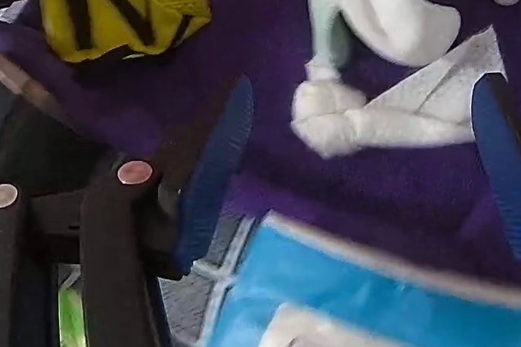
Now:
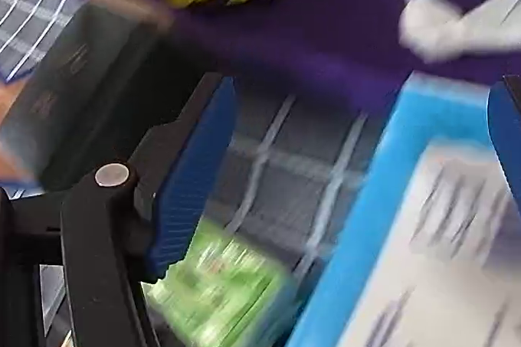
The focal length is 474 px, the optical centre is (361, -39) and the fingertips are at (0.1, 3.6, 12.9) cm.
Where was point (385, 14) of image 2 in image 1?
[283, 86]
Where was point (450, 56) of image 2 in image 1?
[349, 152]
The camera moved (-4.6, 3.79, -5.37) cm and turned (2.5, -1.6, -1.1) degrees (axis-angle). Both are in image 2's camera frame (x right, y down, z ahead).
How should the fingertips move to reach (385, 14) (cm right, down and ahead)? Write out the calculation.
Match in image 1: (283, 86)
Lens distortion: small
Without the rotation = (283, 86) rotated by (-2.5, 1.6, 1.1) degrees = (293, 106)
Shift in x = 293 − 385 = -92 px
Pixels from centre = 293 − 361 = -68 px
Depth = (focal length × move right − pixels from centre × move ahead) / shift = (474 × (-4.6) − (-68) × (-5.37)) / (-92) = (-2180.4 − 365.16) / (-92) = -2545.56 / (-92) = 27.7 cm
Right of the camera = (x − centre x) × depth / focal length = (385 − 361) × 27.7 / 474 = 1.4 cm
Down from the camera = (y − centre y) × depth / focal length = (14 − (-39)) × 27.7 / 474 = 3.1 cm
Offset = (right, down, depth) − fingertips = (1.4, 3.1, 27.7) − (0.1, 3.6, 12.9) = (1.3, -0.5, 14.8) cm
Between the fingers? no
